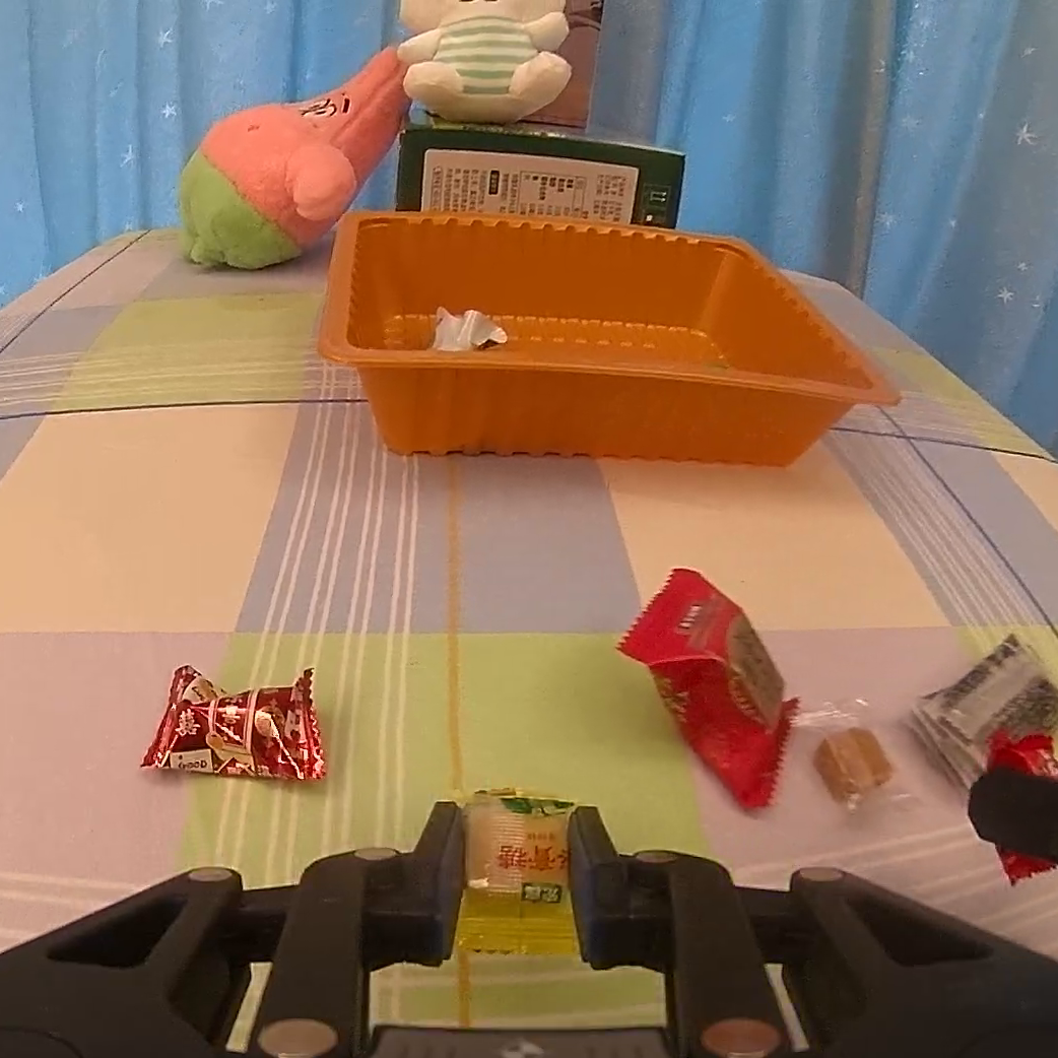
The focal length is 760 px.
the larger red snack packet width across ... 3.5 centimetres.
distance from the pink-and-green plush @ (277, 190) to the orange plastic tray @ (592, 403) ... 35.0 centimetres.
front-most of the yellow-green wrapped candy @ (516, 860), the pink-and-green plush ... The yellow-green wrapped candy.
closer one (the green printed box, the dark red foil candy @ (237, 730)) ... The dark red foil candy.
